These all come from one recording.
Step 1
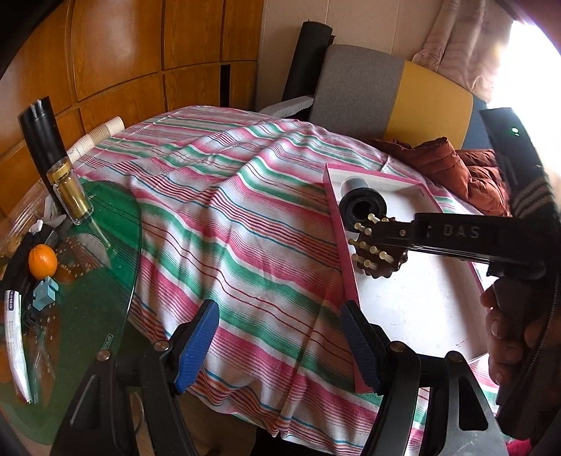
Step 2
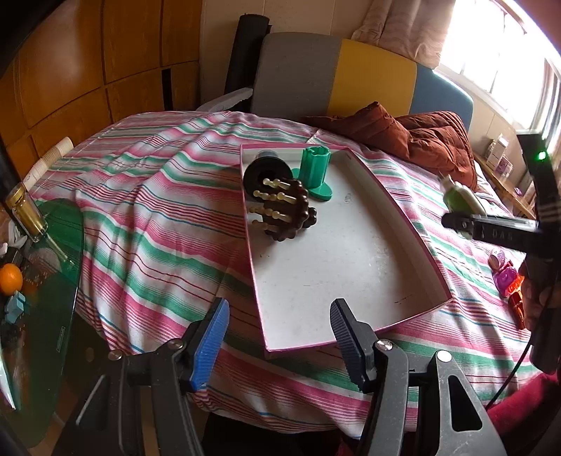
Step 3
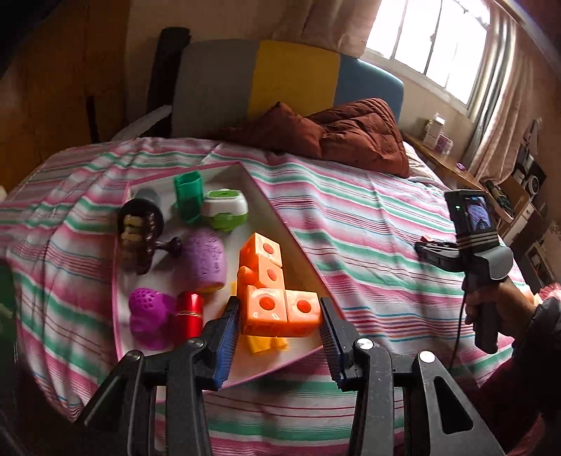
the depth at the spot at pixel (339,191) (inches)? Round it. 15 in from the camera.
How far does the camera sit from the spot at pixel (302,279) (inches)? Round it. Roughly 9 in from the viewpoint.
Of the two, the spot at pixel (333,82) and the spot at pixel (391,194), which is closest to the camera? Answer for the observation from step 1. the spot at pixel (391,194)
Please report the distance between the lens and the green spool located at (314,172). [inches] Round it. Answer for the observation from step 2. 10 in or so.
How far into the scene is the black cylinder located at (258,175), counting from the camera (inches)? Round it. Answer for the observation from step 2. I'd say 9 in.
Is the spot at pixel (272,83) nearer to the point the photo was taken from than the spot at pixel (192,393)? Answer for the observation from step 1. Nope.
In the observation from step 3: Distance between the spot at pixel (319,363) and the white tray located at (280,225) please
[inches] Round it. I get 6 in.
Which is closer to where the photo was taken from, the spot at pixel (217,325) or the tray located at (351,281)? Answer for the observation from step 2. Looks like the spot at pixel (217,325).
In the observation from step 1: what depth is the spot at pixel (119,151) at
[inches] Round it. Its depth is about 15 in.
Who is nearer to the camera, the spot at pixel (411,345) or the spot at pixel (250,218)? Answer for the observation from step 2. It looks like the spot at pixel (411,345) is nearer.
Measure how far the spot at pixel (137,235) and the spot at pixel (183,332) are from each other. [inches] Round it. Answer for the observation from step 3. 4 in or so.
